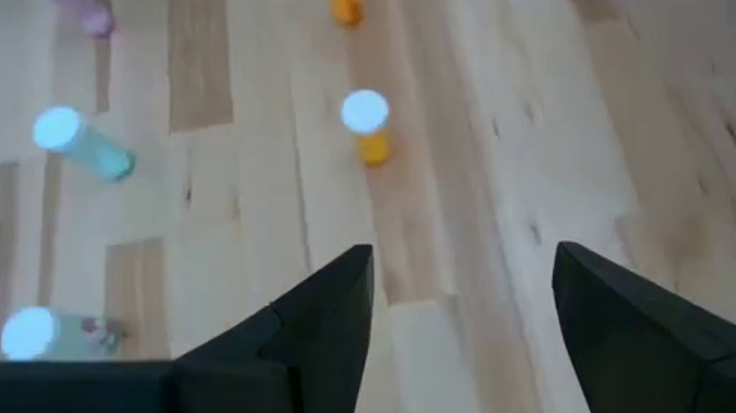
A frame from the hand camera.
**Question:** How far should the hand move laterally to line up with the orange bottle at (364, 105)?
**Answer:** 1.7 inches left

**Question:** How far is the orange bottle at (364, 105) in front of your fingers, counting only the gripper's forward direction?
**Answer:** 7.3 inches

